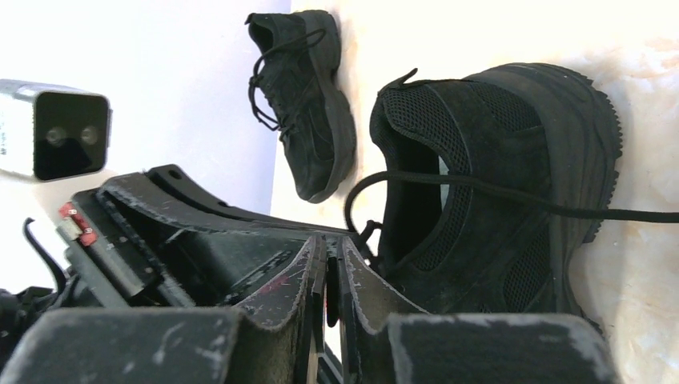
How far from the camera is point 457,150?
15.1 centimetres

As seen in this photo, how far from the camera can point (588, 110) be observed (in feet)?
0.544

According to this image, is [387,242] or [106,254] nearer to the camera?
[106,254]

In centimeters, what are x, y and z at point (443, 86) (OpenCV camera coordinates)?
(4.9, -5.1, 16.4)

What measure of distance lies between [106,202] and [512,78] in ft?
0.661

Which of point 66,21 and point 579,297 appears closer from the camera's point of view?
point 579,297

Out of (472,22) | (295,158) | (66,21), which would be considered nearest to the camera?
(472,22)

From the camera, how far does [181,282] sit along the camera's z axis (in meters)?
0.159

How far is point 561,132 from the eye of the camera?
15.8cm

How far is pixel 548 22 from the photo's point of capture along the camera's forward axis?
213mm

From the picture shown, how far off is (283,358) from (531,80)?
176 mm

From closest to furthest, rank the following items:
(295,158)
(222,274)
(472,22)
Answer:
(222,274)
(472,22)
(295,158)

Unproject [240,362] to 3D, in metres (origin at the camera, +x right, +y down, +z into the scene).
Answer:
(-0.012, 0.020, 0.042)

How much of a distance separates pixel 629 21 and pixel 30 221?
0.305 meters

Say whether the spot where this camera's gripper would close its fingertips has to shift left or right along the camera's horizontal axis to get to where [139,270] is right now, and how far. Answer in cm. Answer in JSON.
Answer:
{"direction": "left", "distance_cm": 8.4}

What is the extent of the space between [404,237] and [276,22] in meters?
0.374

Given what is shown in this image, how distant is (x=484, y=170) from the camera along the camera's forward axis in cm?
14.9

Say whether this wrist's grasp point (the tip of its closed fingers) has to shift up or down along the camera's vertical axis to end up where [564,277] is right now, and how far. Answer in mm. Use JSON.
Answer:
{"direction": "down", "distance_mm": 20}

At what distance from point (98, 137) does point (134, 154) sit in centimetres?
55.8

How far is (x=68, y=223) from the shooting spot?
14.6cm

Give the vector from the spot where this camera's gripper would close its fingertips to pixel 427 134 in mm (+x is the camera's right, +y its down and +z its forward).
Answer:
(43, -47, 4)

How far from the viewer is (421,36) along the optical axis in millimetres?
322

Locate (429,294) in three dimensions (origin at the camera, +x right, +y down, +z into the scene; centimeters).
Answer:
(4.3, 4.8, 16.3)

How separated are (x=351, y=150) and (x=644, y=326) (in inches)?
12.14

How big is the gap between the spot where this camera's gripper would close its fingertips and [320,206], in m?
0.363

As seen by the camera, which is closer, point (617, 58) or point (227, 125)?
point (617, 58)

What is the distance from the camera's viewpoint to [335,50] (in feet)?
1.523
